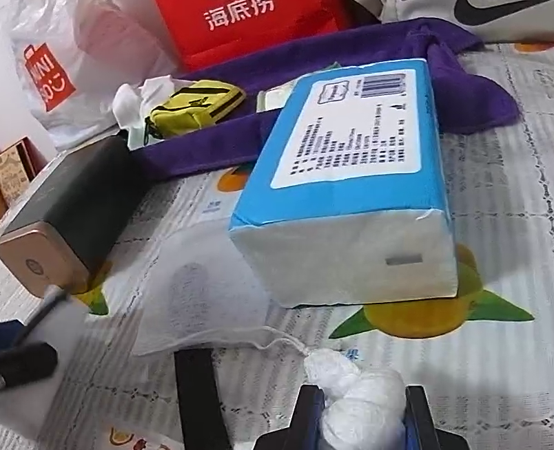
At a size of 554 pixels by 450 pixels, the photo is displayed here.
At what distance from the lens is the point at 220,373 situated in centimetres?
19.0

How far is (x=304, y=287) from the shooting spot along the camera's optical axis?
192 millimetres

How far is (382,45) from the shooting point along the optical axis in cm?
43.7

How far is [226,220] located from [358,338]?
0.139 meters

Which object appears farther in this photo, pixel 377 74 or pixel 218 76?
pixel 218 76

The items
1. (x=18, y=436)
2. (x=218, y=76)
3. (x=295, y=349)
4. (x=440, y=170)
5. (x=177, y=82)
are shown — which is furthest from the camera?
(x=218, y=76)

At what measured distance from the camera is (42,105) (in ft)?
1.881

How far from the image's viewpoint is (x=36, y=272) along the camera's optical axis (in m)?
0.293

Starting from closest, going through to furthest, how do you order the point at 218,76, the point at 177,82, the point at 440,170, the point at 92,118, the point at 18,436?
the point at 440,170
the point at 18,436
the point at 177,82
the point at 218,76
the point at 92,118

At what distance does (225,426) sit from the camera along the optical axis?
6.55 inches

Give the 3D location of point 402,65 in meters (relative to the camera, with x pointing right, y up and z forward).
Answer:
(0.074, 0.103, 0.247)

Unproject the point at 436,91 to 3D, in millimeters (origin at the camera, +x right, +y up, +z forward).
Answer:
(106, 97, 271)

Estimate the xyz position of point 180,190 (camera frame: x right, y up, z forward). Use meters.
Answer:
(-0.082, 0.030, 0.351)

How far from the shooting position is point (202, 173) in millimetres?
355

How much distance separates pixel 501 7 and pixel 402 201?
367 millimetres

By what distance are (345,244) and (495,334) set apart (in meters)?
0.072

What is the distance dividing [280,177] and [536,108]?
0.222 m

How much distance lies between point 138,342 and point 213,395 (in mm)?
71

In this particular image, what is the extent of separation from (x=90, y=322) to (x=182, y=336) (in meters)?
0.090

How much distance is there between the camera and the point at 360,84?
0.786ft

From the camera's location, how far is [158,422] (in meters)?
0.181

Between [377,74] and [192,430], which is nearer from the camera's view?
[192,430]

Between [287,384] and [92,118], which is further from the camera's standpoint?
[92,118]
